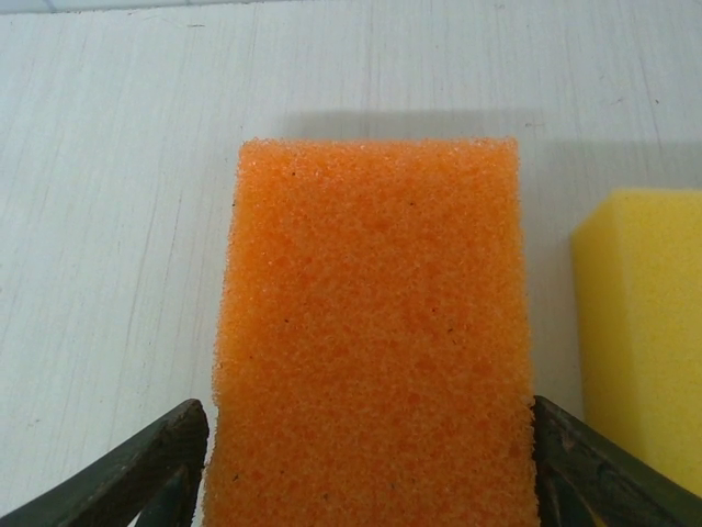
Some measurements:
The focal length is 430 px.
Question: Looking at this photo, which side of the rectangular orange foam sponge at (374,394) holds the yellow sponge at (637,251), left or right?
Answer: right

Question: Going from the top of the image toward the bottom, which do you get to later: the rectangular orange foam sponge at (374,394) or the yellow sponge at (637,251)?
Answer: the rectangular orange foam sponge

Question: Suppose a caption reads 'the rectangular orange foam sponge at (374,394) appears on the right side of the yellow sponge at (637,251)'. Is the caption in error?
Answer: yes

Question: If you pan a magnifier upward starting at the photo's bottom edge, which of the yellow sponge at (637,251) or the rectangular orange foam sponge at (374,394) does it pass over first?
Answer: the rectangular orange foam sponge

